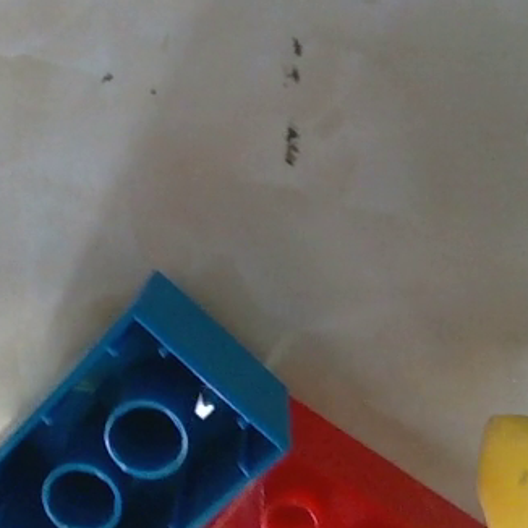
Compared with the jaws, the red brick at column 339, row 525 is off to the right.
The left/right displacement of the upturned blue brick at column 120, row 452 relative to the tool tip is 12 millimetres left.
